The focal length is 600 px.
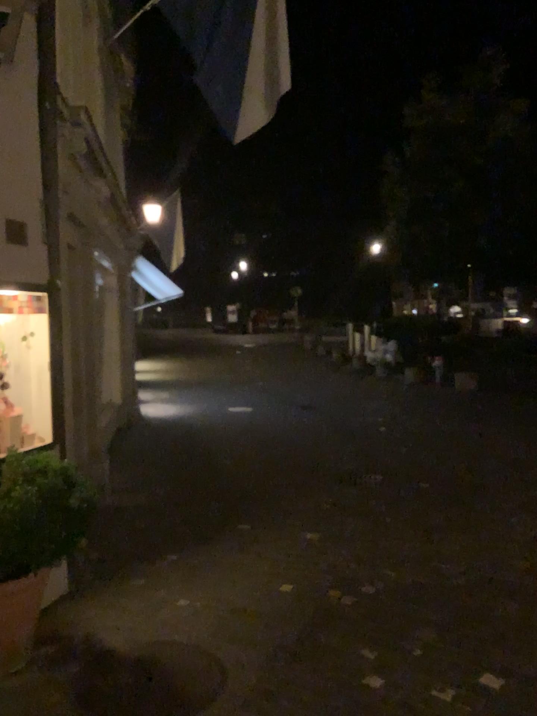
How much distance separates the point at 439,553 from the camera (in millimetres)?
4277

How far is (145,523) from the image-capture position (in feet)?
16.4

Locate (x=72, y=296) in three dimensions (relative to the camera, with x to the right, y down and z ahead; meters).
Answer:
(-1.40, -0.39, 4.34)

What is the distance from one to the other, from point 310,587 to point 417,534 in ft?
4.22

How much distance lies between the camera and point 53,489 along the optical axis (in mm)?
2785

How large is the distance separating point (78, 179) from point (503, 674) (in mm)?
4088

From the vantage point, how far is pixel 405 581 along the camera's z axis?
381cm

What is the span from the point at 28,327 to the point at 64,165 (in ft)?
3.96

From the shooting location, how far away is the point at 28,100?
3416mm

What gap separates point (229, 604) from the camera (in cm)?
354

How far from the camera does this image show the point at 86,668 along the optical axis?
288cm

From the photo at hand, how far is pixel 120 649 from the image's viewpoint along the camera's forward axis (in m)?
3.06

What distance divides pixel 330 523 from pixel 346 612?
1.54 meters

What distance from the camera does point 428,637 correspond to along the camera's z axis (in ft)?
10.2

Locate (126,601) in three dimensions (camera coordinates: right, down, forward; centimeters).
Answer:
(-84, 150, 359)

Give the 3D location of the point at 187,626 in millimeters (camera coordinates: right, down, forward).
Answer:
(-435, 1505, 3281)

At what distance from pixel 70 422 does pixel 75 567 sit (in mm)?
1002
